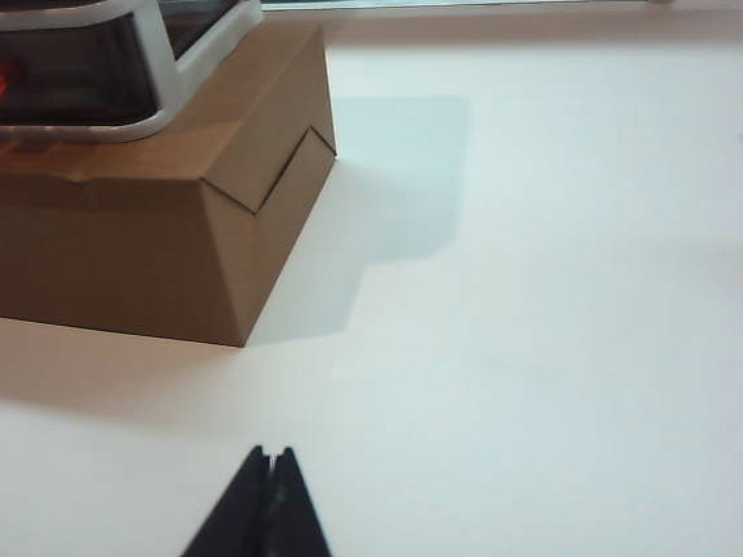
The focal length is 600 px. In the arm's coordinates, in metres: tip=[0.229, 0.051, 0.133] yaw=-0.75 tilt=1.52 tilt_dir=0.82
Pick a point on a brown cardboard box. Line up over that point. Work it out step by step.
Brown cardboard box: pixel (101, 243)
Going straight down, the gripper lands: below the picture
Offset right in the picture ≈ -0.099 m
Offset up in the picture ≈ 0.154 m
Picture right, in the arm's axes = (cos(yaw), sin(yaw)) = (cos(-0.75), sin(-0.75)) = (0.732, -0.682)
Picture up, in the arm's axes = (-sin(yaw), cos(yaw)) = (0.682, 0.732)
Move = offset right × picture right + offset up × picture up = -0.099 × (0.732, -0.682) + 0.154 × (0.682, 0.732) = (0.033, 0.180) m
Goal = tip + move = (0.229, 0.051) + (0.033, 0.180) = (0.262, 0.231) m
Distance to move = √(0.033² + 0.180²) = 0.183 m
Lined up to begin with (within 0.02 m)? 0.183 ≥ 0.02, so no
